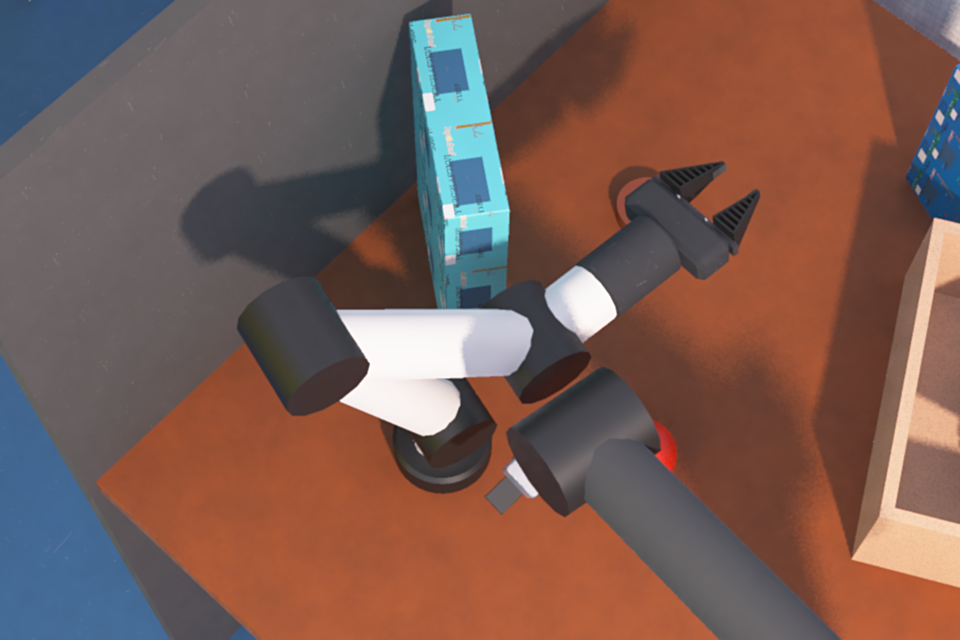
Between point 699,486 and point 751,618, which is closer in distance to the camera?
point 751,618

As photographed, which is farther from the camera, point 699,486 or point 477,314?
point 699,486

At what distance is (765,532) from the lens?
63.46 inches

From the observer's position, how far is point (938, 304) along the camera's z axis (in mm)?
1709

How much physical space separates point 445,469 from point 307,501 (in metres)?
0.13

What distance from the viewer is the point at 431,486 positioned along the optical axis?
160.7 centimetres

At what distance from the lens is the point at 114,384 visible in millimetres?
1526

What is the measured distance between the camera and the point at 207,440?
1647 millimetres

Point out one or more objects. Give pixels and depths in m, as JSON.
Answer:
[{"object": "box", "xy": [457, 165], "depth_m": 1.428}]

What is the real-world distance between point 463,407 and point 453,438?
0.095 feet

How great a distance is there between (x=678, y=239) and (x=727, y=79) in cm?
41.6

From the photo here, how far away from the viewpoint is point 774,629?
3.751ft

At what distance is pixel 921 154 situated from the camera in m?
1.72

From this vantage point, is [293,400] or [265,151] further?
[265,151]

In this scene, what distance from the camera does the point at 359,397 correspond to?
1357 millimetres

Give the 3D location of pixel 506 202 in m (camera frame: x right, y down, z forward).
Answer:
(0.021, -0.095, 1.414)

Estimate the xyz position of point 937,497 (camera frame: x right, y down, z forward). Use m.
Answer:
(0.424, 0.165, 1.624)

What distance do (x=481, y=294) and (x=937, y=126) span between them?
1.570ft
